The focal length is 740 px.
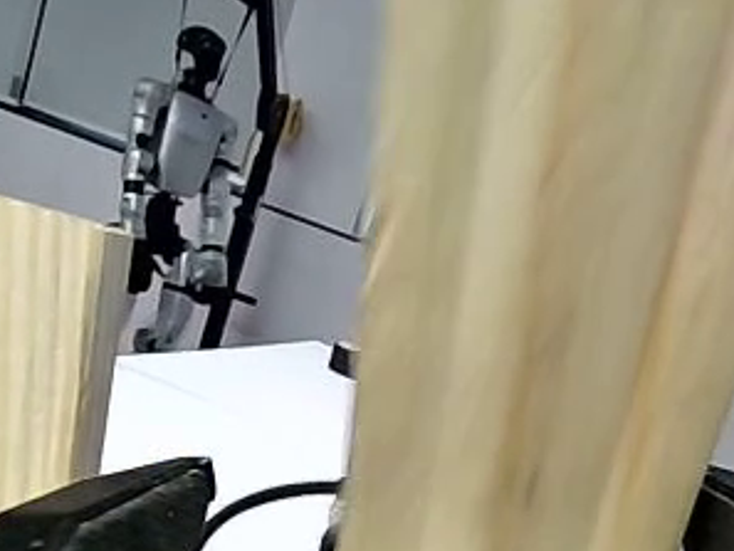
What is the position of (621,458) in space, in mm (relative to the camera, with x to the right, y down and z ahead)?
(28, 20, 79)

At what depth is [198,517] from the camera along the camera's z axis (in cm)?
8.8

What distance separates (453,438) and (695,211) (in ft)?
0.112

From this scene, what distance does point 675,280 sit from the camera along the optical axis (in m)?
0.076

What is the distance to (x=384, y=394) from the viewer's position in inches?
3.18

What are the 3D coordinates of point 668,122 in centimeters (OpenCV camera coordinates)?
(2.9, -1.5, 7.3)

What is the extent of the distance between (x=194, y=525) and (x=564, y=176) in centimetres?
5.7

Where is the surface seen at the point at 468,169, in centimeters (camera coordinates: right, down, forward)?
(1.0, -1.0, 7.5)

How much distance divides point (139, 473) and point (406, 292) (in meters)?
0.038

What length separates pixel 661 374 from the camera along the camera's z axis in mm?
77

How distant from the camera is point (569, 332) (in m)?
0.076

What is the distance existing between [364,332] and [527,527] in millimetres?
29

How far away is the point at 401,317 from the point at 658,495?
3.6 centimetres

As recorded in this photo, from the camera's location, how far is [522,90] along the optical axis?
7.3cm

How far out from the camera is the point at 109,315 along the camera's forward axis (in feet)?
0.685

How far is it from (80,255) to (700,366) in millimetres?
166

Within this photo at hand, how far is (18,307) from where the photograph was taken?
0.663 ft

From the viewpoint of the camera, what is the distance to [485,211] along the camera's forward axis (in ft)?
0.247
